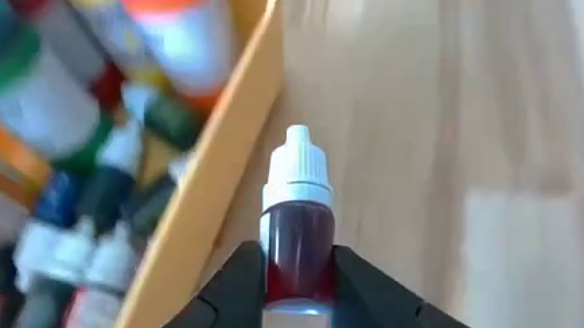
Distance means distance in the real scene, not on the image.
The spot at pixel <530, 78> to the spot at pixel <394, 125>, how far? 2 inches
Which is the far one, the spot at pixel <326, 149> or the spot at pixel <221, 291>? the spot at pixel <326, 149>
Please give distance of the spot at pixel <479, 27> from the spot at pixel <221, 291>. 7 inches
